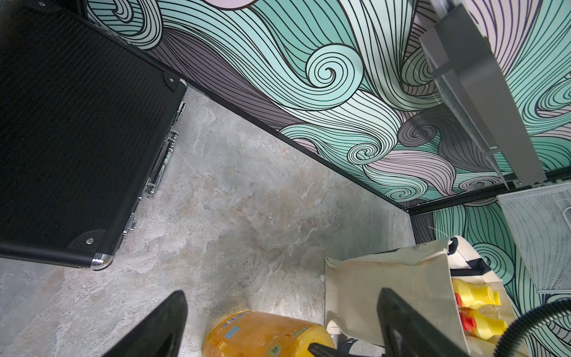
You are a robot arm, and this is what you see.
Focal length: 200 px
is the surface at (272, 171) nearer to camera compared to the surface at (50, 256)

no

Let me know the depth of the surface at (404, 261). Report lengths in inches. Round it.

14 in

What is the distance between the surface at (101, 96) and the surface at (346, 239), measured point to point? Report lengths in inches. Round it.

23 in

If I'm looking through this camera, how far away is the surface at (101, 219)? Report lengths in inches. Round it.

9 in

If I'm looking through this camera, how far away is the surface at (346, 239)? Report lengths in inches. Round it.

23 in

